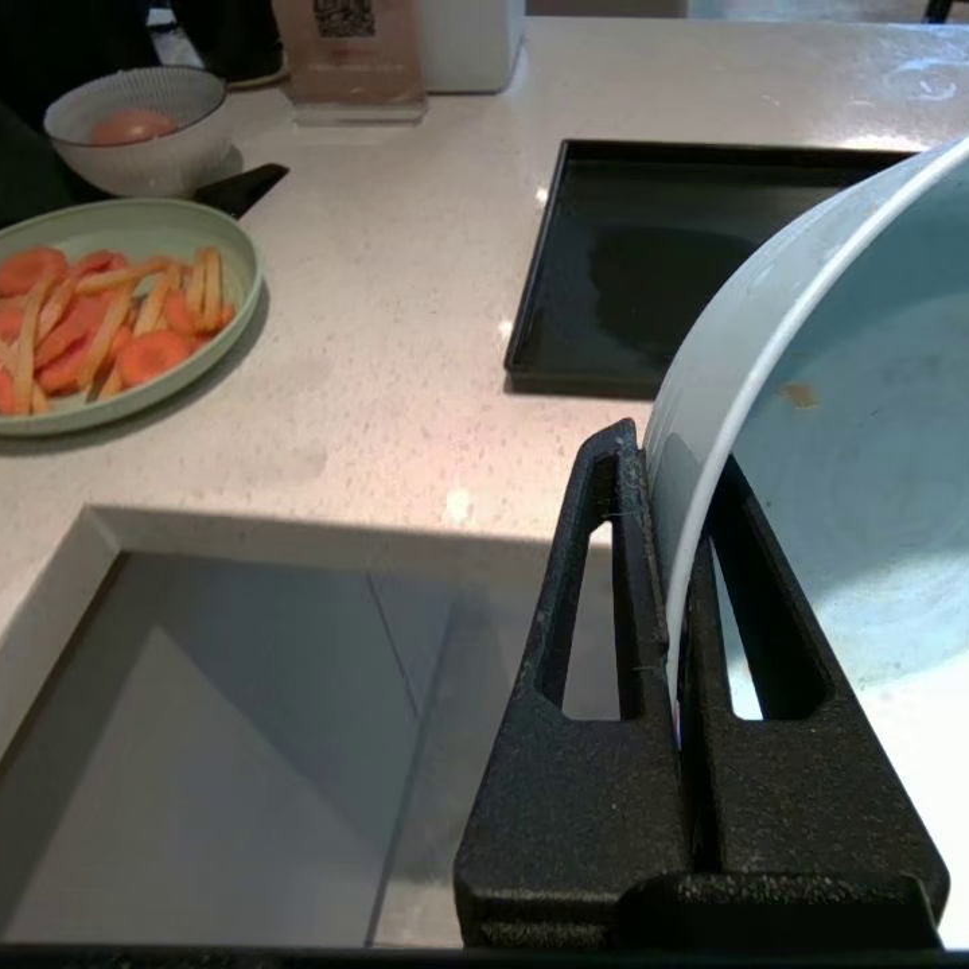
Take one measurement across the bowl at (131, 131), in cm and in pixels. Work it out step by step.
Physical size ≈ 11.2 cm
Endpoints: (46, 131), (229, 131)
Size in pixels = 229 - 46 = 183 px
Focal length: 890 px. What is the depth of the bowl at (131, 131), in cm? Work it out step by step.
Depth = focal length × physical size / size in pixels = 890 × 11.2 / 183 = 54.5 cm
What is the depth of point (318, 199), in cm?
59.4
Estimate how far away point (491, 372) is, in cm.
47.4
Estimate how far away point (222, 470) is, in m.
0.430
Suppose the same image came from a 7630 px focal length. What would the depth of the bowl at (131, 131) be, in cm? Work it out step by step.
Depth = focal length × physical size / size in pixels = 7630 × 11.2 / 183 = 467.0 cm
